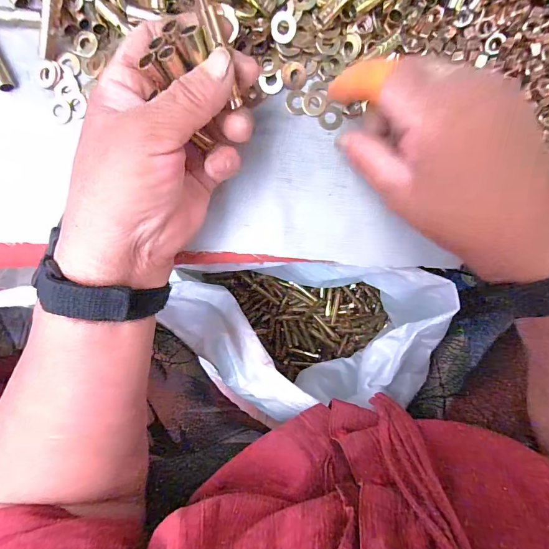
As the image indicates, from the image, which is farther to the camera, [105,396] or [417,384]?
[417,384]

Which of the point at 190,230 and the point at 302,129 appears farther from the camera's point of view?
the point at 302,129

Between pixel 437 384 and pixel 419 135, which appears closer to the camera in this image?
pixel 419 135

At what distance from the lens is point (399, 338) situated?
0.36 meters

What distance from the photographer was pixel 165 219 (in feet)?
0.61

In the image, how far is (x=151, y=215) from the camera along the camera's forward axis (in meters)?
0.18

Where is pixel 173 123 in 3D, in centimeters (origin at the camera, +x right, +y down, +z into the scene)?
(-4.8, -7.2, 16.7)

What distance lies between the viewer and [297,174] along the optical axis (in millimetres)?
249

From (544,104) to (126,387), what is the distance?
1.082ft

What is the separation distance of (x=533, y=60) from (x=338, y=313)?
395 millimetres

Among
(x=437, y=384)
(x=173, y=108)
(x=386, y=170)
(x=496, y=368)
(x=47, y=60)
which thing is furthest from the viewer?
(x=437, y=384)

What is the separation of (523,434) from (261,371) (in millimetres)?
236

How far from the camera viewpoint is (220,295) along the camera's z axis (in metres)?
0.46

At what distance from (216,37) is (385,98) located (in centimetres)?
8.9

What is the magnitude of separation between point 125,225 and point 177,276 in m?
0.31

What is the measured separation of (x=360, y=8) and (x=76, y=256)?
22.8cm

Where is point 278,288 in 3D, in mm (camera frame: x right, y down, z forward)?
(6, 22, 557)

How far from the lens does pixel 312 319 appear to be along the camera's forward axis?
0.56 m

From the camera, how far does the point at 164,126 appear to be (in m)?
0.17

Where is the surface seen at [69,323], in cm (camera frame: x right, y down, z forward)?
(-11.0, 2.6, 18.8)

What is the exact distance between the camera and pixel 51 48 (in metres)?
0.23

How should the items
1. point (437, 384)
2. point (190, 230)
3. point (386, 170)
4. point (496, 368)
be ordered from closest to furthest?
1. point (386, 170)
2. point (190, 230)
3. point (496, 368)
4. point (437, 384)

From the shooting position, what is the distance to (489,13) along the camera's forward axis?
0.23 meters
